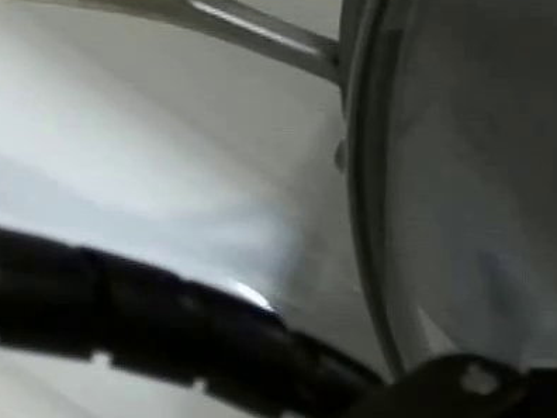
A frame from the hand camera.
The distance from the camera to point (405,397) is 11.8 centimetres.
Point (134,218) lies at roughly 38.4 centimetres from the camera.
The segment joining point (405,397) and point (327,206) has a length of 26.4 centimetres.
In this image, the depth of point (45,203) is roughly 38.2 centimetres.
Relative to the camera, point (125,163) sits at a depth of 39.0 centimetres.
